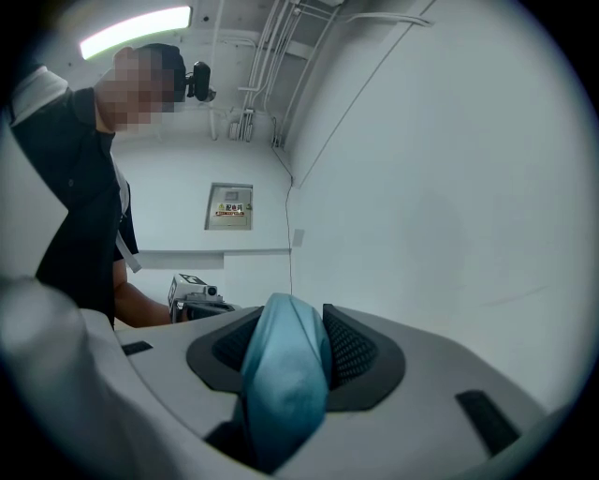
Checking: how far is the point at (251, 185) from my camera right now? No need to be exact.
About 58 in.
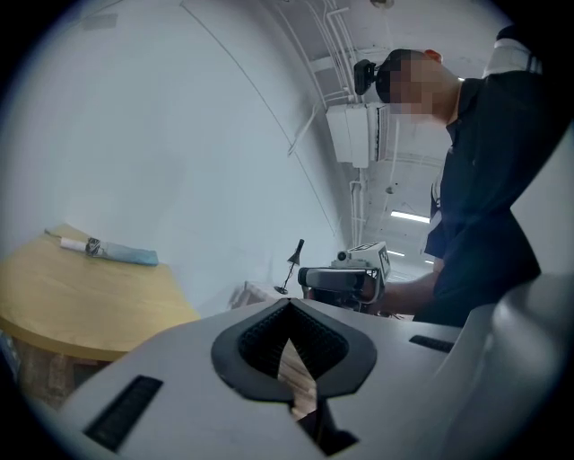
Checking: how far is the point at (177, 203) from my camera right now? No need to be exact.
About 24 in.
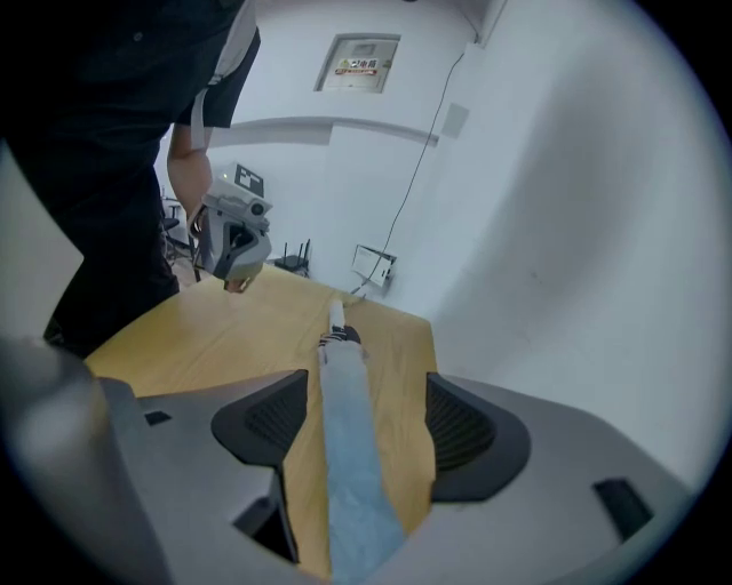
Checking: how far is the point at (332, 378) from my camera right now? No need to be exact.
About 8 in.
